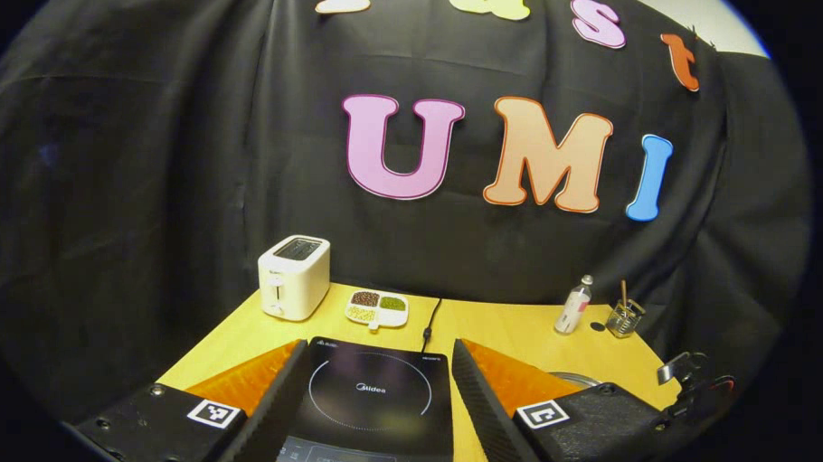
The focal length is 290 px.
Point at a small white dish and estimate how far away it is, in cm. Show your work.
Position in the image: (377, 307)
Edges: (346, 307), (408, 314)
Size in the image = sqrt((408 - 346)^2 + (314 - 307)^2) = 62 px
Physical size: about 15.7 cm
Depth = focal length * physical size / size in the image = 290 * 15.7 / 62 = 73.4 cm
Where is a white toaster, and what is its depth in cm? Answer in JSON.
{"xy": [293, 277], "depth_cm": 57.2}
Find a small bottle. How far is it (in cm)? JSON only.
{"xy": [574, 305], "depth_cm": 57.6}
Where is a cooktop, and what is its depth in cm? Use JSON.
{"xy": [374, 418], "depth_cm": 32.3}
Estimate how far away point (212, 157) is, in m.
0.674
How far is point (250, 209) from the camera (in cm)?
78.2
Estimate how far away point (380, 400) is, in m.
0.361
